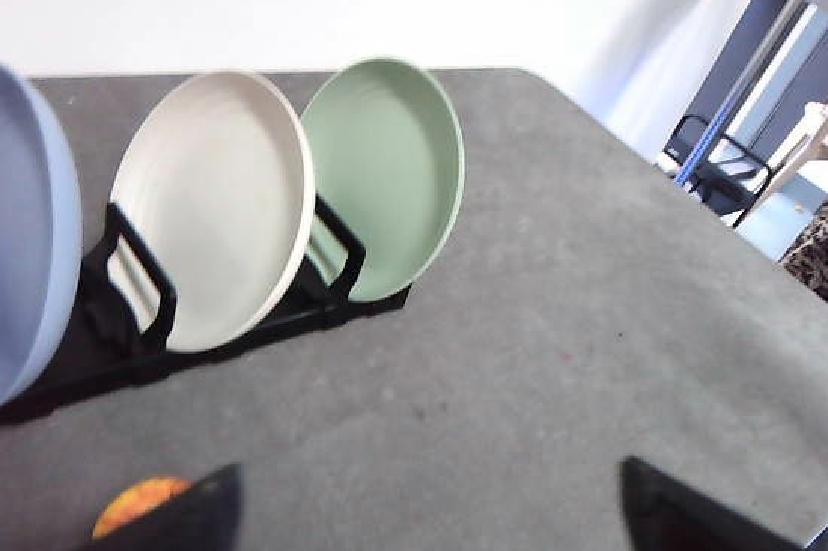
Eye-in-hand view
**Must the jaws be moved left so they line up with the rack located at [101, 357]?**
Yes.

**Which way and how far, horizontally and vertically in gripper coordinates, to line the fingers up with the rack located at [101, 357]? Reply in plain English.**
Move 23.4 centimeters left and 10.7 centimeters down.

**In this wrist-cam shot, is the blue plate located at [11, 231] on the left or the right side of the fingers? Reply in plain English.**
Left, that's it.

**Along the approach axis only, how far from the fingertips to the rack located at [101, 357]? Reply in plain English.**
About 34.4 centimeters, forward only.

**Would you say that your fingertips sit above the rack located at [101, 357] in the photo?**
No.

